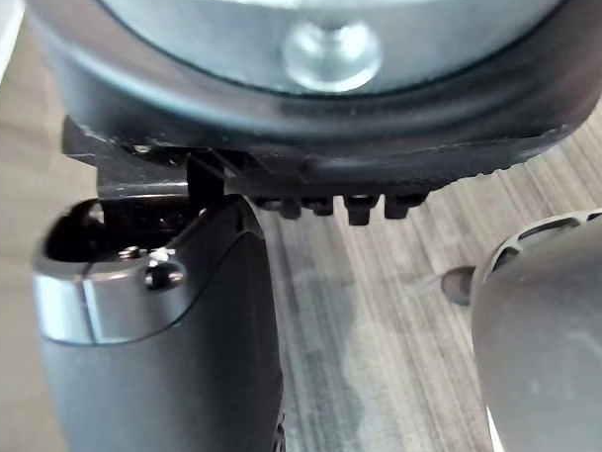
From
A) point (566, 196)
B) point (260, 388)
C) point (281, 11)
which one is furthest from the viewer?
point (566, 196)

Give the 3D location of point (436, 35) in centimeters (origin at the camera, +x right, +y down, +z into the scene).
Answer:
(2.1, -3.0, 4.6)

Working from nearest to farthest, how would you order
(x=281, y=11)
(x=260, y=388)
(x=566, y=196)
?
(x=281, y=11) → (x=260, y=388) → (x=566, y=196)

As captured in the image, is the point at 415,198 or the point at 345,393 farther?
the point at 345,393

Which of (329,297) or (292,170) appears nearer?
(292,170)

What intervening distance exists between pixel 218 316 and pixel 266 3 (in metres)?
0.054

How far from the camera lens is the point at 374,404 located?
0.549 meters

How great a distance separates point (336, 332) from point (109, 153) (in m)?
0.584

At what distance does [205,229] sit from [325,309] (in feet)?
1.886

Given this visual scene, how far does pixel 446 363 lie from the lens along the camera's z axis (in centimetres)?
52.6

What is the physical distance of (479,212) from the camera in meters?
0.556

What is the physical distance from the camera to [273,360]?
0.078m

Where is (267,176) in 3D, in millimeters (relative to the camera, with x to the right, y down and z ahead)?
(-8, -12, 76)

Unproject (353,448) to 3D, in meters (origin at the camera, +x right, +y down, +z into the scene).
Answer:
(0.098, 0.413, 0.548)

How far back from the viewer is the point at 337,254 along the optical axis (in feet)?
2.016

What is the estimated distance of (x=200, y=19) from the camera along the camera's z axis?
1.78 inches

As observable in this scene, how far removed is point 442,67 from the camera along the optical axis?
0.165 ft

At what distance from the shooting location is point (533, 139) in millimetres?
62

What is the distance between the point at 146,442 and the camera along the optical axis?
51 millimetres

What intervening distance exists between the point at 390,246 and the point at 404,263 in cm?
4.1

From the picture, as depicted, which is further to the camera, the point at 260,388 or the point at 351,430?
the point at 351,430

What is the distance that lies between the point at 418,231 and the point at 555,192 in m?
0.251

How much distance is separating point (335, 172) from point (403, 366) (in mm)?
576
